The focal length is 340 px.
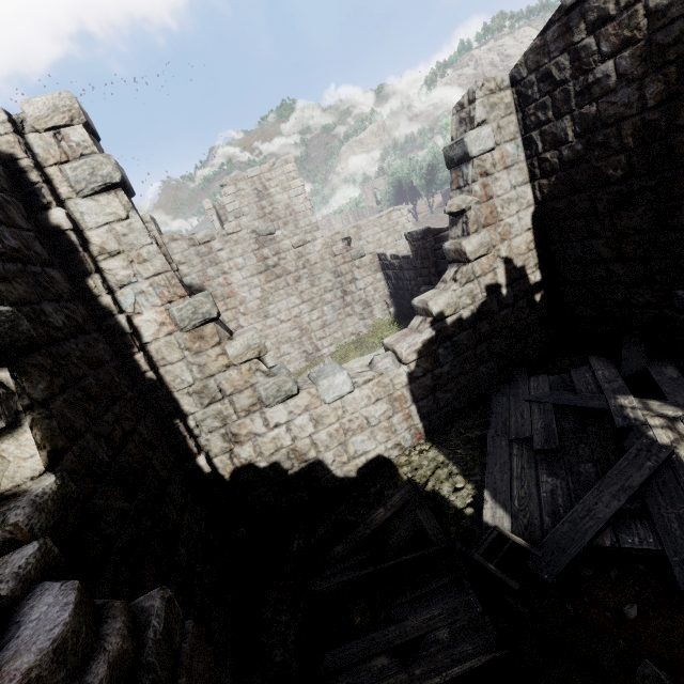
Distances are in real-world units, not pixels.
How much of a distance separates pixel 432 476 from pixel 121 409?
17.7ft

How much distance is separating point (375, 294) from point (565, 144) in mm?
10643

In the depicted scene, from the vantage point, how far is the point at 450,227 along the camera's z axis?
7.83 meters

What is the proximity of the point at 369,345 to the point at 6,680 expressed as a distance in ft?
45.9

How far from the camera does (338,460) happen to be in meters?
7.06

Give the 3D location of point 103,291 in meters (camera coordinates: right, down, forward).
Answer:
(-3.60, -0.77, 5.16)

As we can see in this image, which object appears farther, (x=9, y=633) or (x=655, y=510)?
(x=655, y=510)

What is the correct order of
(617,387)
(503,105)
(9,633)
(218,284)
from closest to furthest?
(9,633), (617,387), (503,105), (218,284)

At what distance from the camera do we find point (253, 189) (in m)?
18.8

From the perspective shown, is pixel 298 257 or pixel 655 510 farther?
pixel 298 257

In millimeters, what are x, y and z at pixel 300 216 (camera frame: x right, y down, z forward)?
(-2348, -7166, 19516)

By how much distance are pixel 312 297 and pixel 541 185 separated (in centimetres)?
1022

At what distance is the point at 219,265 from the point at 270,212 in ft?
21.1

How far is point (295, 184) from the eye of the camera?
62.4 feet

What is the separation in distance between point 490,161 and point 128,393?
26.1 feet

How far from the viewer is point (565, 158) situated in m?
6.65

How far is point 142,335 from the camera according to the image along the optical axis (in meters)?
5.65

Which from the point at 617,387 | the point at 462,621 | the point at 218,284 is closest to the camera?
the point at 462,621

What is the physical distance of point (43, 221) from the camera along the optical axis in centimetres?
480

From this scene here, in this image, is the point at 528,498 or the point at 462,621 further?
the point at 528,498

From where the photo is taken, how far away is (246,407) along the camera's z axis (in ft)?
20.8

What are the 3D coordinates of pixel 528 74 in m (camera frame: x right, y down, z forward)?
(3.60, -5.17, 6.61)

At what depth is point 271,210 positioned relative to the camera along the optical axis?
19188mm
